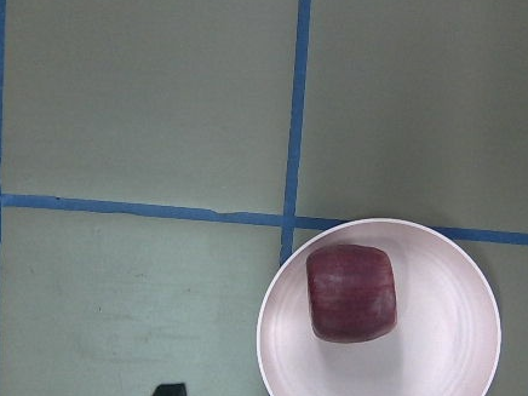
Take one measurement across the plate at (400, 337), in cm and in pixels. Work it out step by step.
Physical size ~ 19.4 cm
Edges: (257, 337), (500, 337)
Apparent size = 500 - 257 = 243 px
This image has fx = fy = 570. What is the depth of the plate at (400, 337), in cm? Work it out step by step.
Depth = focal length * physical size / apparent size = 570 * 19.4 / 243 = 45.5 cm
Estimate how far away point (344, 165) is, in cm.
45.9
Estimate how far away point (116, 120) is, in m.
0.449
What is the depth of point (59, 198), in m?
0.455
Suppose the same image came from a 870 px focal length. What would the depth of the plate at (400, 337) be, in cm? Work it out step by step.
Depth = focal length * physical size / apparent size = 870 * 19.4 / 243 = 69.5 cm
